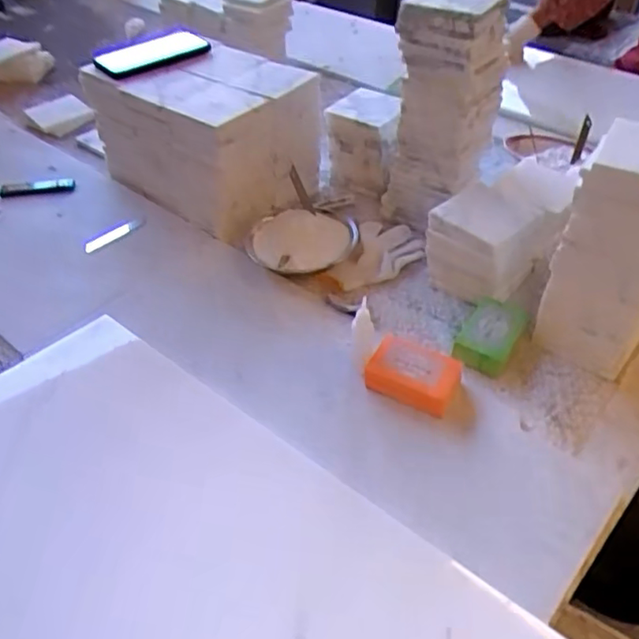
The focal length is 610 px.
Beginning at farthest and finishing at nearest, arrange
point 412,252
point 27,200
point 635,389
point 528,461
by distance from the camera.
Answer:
point 27,200 → point 412,252 → point 635,389 → point 528,461

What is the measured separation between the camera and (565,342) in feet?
2.34

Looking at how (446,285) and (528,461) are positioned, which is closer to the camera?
(528,461)

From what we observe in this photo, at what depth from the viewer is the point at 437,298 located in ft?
2.69

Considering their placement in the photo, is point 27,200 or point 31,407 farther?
point 27,200

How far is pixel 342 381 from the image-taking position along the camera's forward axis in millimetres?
701

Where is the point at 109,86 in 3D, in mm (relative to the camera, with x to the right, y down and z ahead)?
(-309, -343, 900)

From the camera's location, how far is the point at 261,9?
49.27 inches

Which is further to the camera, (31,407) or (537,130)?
(537,130)

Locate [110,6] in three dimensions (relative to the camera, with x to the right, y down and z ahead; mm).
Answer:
(-579, -868, 1698)

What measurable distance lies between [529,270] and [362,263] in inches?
9.10

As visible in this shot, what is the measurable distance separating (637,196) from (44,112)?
1.08 meters

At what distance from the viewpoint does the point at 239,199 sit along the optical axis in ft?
2.99

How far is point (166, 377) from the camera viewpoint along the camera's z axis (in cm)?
68.6

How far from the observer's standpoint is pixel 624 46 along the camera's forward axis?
1541mm

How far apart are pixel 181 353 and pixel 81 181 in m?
0.45

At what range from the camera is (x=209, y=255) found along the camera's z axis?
34.79 inches

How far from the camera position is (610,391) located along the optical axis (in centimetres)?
69.7

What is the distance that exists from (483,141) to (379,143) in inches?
6.07

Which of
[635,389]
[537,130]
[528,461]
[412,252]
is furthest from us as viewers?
[537,130]

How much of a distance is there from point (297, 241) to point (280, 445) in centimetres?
32.2

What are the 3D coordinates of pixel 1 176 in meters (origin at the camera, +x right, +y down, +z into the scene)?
(-0.548, -0.246, 1.053)

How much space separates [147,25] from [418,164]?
0.99 m
